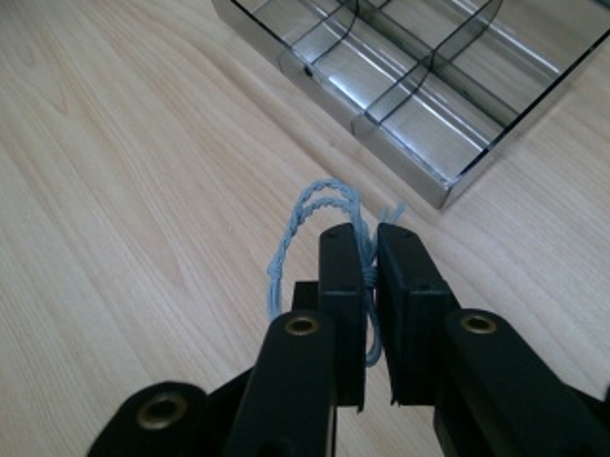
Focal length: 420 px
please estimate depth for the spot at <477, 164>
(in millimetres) About 182 mm.
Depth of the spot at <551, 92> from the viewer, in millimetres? About 187 mm.
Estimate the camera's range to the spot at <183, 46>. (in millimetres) About 273 mm.
